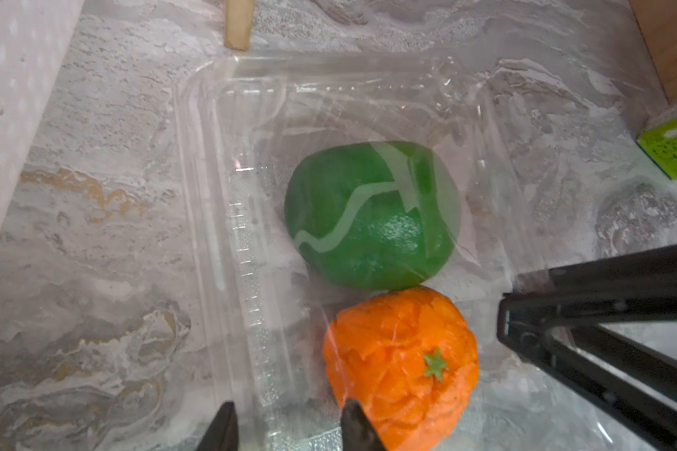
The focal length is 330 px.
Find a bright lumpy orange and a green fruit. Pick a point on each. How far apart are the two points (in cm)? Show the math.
Bright lumpy orange: pixel (386, 336), depth ≈ 12.0 cm
Green fruit: pixel (370, 197), depth ≈ 12.4 cm
Offset across the image ≈ 4.9 cm
Depth offset = 12.4 − 12.0 = 0.4 cm
Distance = √(offset across the image² + depth offset²) = √(4.9² + 0.4²) = 4.9 cm
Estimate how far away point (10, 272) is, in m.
0.14
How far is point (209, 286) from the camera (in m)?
0.16
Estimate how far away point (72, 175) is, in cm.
15.7
